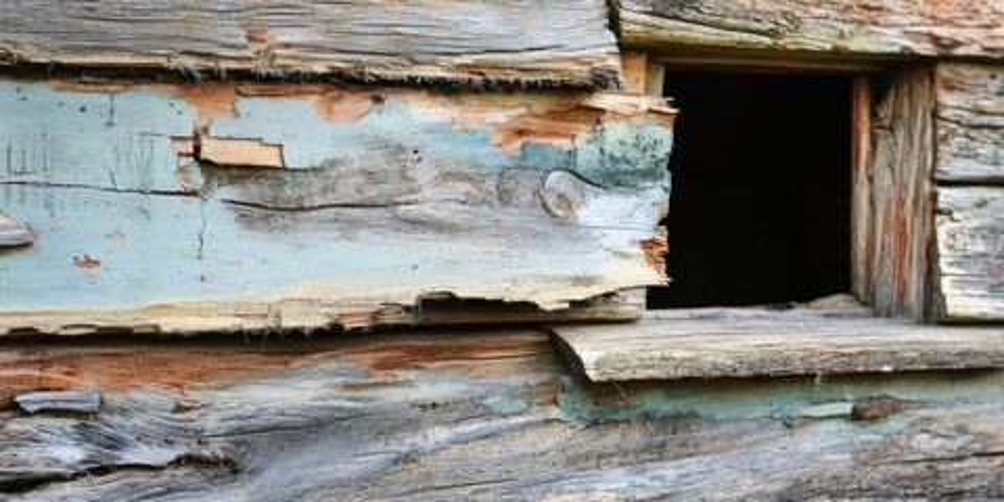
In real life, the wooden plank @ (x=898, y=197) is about 0.23 m long.
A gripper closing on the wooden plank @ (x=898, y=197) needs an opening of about 0.07 m.
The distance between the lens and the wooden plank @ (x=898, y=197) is 1.47 m.
